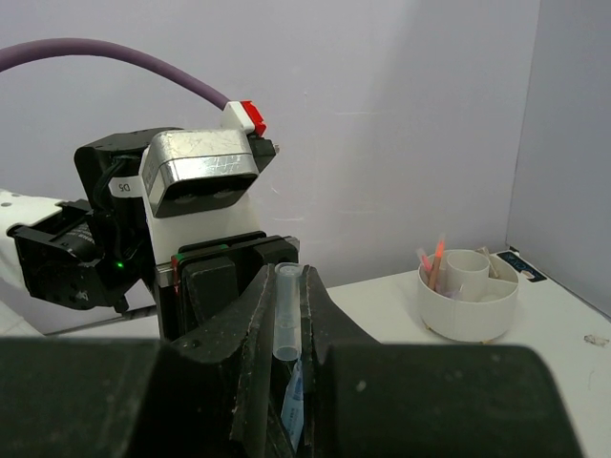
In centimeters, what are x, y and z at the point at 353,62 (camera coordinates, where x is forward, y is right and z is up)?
(61.7, 7.9, 28.6)

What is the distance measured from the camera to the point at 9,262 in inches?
10.70

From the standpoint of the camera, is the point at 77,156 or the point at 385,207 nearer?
the point at 77,156

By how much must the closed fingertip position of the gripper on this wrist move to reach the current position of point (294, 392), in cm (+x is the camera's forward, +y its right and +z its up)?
(1.7, 0.1, -5.4)

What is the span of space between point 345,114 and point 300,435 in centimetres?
57.3

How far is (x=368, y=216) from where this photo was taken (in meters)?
0.748

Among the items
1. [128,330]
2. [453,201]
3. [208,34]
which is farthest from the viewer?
[453,201]

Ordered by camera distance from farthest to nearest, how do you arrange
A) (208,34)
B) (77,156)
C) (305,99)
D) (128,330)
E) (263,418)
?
(128,330) → (305,99) → (208,34) → (77,156) → (263,418)

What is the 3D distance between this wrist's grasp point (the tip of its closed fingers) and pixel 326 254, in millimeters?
621

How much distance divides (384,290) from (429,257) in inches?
5.71

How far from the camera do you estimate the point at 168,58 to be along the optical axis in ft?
1.842

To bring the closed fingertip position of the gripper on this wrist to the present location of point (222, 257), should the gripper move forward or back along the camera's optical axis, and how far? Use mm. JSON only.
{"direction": "forward", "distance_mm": 31}

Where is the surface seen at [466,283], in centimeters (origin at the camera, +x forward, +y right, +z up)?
(55.9, 24.1, -7.4)

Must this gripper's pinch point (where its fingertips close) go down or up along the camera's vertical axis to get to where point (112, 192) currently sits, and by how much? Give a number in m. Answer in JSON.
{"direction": "up", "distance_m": 0.043}

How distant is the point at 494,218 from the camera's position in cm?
80.8

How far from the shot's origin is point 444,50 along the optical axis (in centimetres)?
63.5

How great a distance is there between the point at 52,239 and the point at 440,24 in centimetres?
64.2

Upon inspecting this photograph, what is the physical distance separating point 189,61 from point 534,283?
28.04 inches

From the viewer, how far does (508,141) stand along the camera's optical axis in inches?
28.93

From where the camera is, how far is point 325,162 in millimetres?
683

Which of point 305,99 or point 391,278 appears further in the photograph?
point 391,278

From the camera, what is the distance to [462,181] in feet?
2.473

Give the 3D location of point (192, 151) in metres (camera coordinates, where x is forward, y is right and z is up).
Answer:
(0.151, -0.046, 0.034)

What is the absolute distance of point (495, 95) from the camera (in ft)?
2.258

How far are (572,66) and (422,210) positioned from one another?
1.110 feet

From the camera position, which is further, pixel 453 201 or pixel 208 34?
pixel 453 201

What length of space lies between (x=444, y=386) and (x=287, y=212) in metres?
0.683
